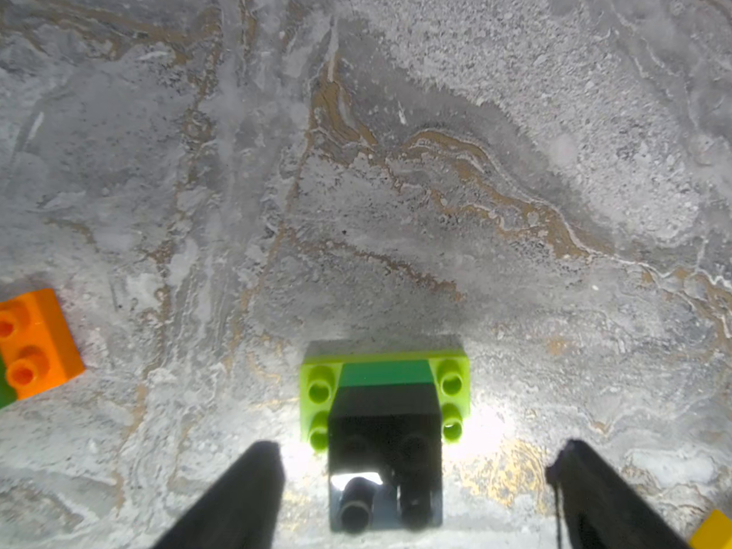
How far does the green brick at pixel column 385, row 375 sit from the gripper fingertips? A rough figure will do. 5 centimetres
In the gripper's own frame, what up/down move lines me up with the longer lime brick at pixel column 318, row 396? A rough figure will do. down 2 centimetres
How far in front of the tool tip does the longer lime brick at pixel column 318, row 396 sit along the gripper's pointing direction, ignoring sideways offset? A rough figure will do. 4 centimetres
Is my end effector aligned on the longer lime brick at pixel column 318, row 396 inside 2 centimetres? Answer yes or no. no
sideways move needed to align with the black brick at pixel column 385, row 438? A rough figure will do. left 1 centimetre
